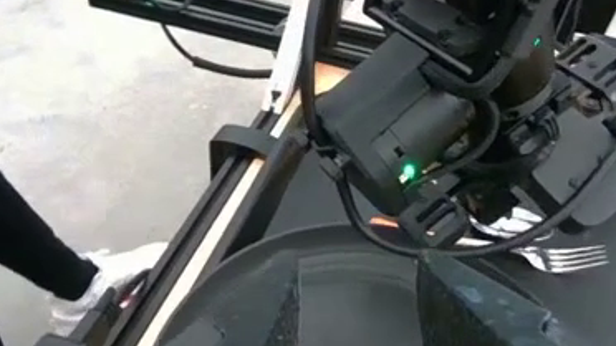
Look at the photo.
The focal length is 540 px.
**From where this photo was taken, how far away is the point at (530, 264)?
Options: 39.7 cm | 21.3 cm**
39.7 cm

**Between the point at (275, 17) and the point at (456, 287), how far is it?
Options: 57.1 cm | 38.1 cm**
57.1 cm

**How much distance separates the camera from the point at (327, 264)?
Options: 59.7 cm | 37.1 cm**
37.1 cm

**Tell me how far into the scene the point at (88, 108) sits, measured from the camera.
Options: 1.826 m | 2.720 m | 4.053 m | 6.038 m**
1.826 m

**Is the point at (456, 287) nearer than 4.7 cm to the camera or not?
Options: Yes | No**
No

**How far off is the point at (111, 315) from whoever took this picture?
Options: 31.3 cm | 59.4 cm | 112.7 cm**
31.3 cm

